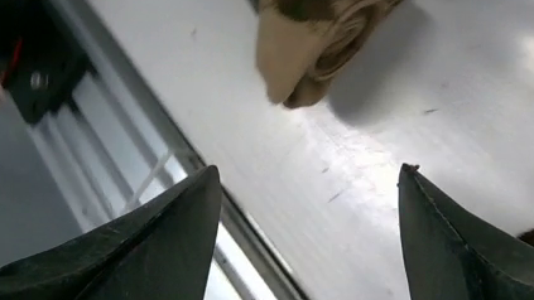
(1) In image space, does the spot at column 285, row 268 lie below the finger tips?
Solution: yes
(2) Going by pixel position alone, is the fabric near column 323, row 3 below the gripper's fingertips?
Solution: no
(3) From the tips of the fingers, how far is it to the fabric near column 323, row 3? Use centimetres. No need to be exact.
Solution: roughly 9 centimeters
